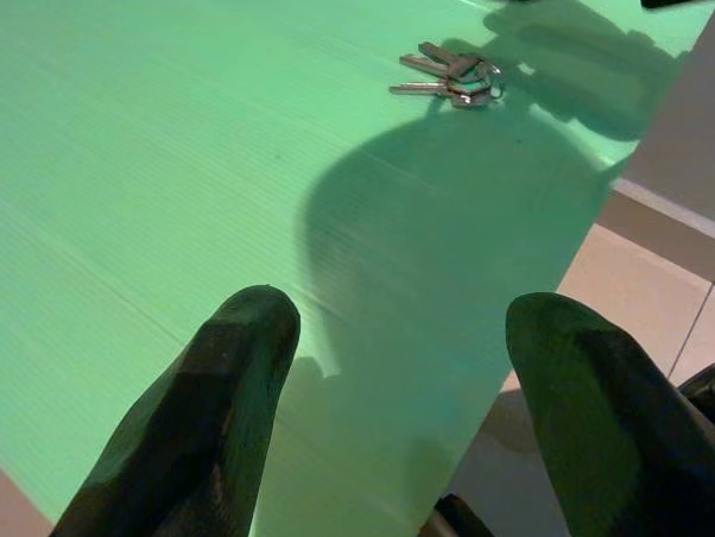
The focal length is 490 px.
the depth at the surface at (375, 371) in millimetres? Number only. 191
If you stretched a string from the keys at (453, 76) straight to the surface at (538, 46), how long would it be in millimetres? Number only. 55
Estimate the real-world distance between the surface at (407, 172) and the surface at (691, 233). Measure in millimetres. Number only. 668
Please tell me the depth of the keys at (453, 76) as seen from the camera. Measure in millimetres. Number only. 246
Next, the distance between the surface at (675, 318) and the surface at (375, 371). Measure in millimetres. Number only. 760
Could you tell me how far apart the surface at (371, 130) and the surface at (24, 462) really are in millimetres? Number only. 205
